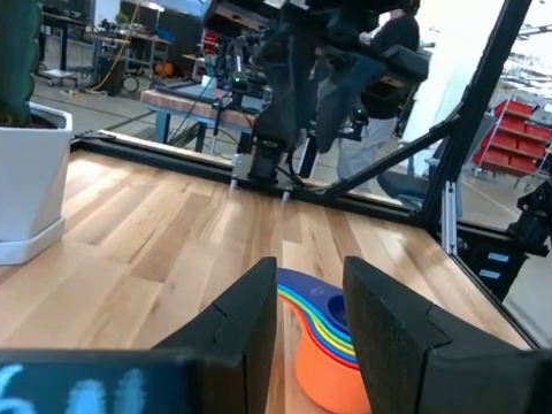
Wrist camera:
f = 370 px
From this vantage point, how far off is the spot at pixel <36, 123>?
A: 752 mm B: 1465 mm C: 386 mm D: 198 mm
C
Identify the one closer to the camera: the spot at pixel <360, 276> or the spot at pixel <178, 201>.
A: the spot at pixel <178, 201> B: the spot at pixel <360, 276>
B
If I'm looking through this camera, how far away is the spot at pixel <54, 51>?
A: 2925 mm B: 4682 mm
B
